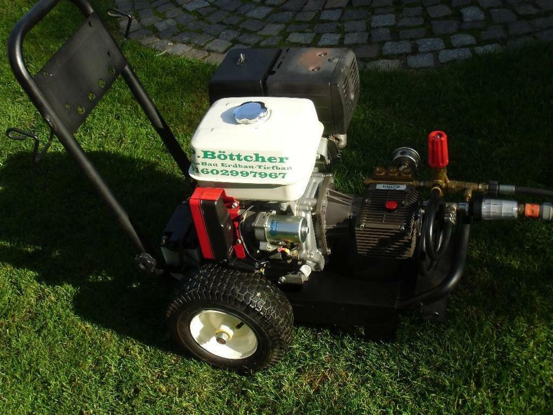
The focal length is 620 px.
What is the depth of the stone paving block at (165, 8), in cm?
615.2
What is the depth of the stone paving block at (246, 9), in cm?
590.2
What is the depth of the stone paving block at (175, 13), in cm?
605.1
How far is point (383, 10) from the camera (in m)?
5.453
